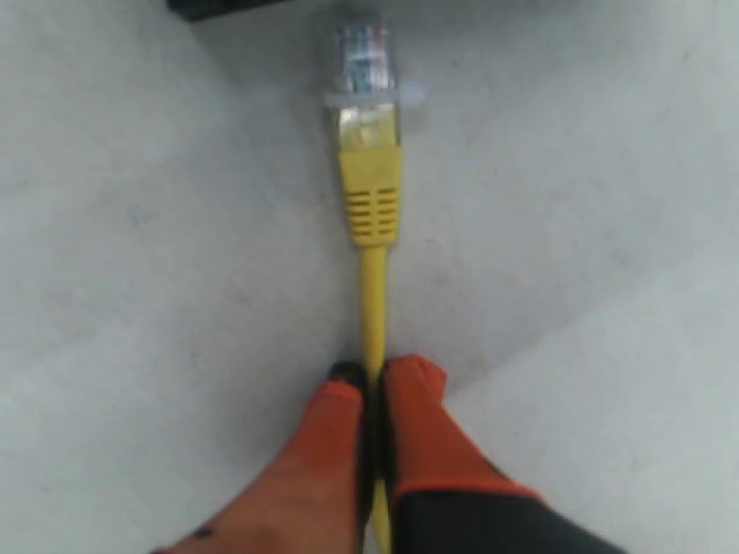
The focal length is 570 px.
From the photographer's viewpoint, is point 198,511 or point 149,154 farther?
point 198,511

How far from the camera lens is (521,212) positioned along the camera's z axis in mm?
123

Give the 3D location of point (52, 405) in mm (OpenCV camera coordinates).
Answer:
(-63, 30, 115)

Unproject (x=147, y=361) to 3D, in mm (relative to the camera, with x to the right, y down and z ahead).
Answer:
(-45, 22, 116)

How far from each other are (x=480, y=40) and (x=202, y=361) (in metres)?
0.085

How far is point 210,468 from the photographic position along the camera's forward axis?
12.6 centimetres

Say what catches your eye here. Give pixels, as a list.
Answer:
- clear plug (363,52)
- thin bright yellow ethernet cable (371,301)

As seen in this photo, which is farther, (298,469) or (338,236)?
(338,236)

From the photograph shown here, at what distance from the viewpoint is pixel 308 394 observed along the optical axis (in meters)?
0.125

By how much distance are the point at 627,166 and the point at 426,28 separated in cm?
5.4

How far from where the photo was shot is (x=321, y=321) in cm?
12.1

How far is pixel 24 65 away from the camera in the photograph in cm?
9.7

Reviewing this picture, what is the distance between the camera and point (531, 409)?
13.8 centimetres

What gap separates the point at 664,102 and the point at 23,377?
0.142 metres

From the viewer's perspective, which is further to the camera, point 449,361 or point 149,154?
point 449,361

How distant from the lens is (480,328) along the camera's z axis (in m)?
0.129

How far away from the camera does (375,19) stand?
0.105 meters
